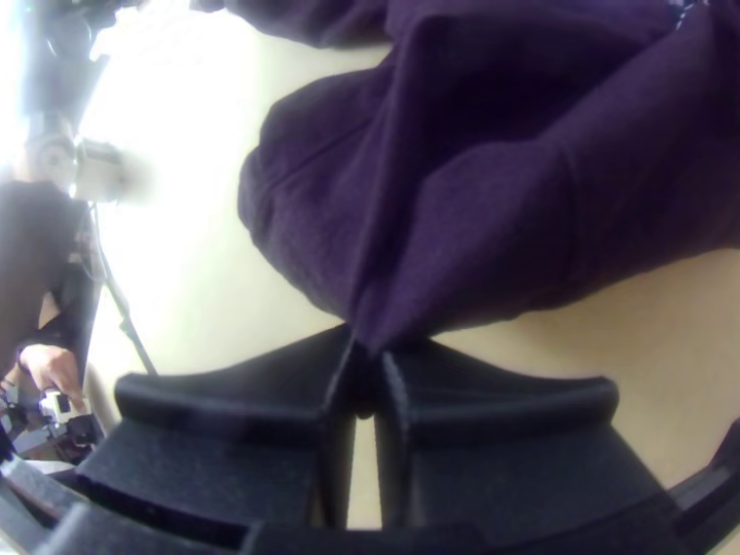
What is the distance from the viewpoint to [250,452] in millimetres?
39

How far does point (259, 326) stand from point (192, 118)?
0.208 metres

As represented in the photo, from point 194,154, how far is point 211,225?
0.075 meters

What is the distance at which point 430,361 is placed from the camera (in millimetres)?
68

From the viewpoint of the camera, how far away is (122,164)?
13.60 inches

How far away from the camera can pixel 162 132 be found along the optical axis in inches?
11.94

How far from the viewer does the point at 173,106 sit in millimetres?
297

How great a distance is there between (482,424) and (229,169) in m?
0.268

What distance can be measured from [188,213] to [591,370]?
317 mm

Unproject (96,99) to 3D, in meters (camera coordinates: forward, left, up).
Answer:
(0.426, 0.495, 0.299)

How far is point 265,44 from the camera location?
242 millimetres

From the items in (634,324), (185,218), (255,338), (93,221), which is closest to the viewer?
(634,324)

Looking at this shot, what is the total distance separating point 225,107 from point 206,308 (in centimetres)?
17.1

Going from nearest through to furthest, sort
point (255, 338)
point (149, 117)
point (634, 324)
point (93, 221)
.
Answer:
point (634, 324), point (255, 338), point (149, 117), point (93, 221)

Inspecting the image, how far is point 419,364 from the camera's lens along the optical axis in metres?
0.067

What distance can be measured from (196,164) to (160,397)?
0.949 ft

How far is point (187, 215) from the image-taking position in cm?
27.7

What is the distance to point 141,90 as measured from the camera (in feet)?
1.108

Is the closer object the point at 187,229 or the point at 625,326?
the point at 625,326

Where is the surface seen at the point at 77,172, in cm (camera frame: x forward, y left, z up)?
(29.2, 34.2, 11.0)

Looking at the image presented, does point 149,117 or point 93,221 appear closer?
point 149,117

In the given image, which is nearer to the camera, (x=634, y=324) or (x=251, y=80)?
(x=634, y=324)

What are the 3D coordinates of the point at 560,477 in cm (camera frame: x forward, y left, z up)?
(3.3, -2.3, -2.5)
